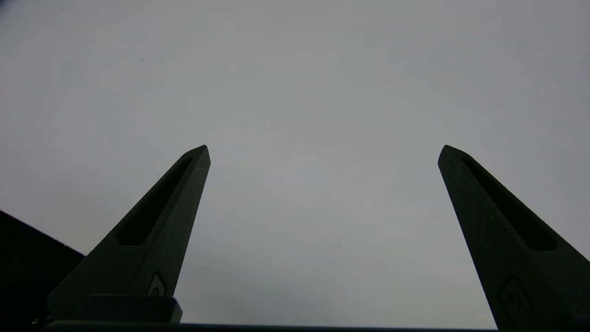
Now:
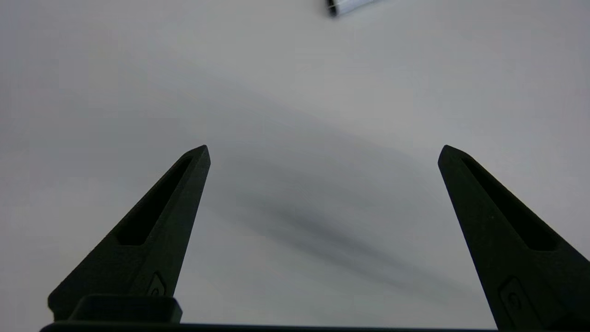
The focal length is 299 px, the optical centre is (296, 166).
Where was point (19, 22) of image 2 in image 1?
out of view
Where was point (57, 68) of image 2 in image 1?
out of view
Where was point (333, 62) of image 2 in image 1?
out of view
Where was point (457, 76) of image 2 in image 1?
out of view
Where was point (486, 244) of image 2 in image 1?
on the gripper
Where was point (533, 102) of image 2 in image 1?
out of view
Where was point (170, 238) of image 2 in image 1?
on the gripper
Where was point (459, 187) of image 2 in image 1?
on the gripper
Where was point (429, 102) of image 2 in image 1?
out of view
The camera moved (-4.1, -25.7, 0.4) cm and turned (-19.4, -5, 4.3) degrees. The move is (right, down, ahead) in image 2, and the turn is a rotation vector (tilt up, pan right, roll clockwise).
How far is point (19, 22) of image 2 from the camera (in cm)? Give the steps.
In image 1: out of view, so can't triangulate
Estimated depth ≈ 26.1 cm
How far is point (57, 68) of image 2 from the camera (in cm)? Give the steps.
In image 1: out of view, so can't triangulate
Estimated depth ≈ 25.9 cm
